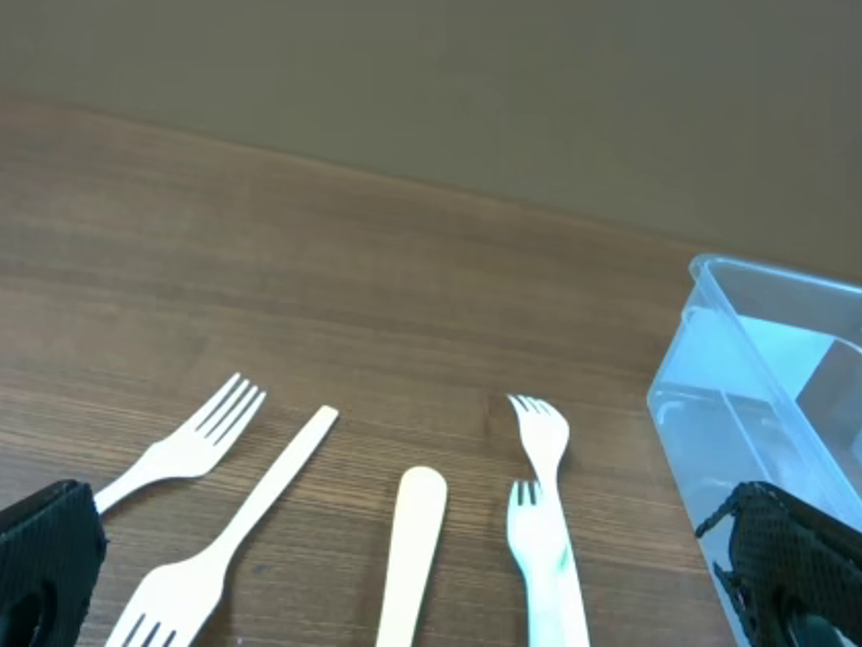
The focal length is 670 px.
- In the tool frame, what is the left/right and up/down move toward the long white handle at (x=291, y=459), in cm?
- Left by 6.0 centimetres and down by 14.1 centimetres.
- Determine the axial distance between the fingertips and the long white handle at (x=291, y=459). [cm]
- 17.3 centimetres.
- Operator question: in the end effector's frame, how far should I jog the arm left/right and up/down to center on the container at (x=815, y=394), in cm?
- Right by 25.0 centimetres and down by 17.5 centimetres.
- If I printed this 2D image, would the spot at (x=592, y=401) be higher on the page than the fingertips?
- Yes.
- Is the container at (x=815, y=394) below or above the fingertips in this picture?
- Above.
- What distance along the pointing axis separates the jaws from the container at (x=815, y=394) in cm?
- 27.1 centimetres.
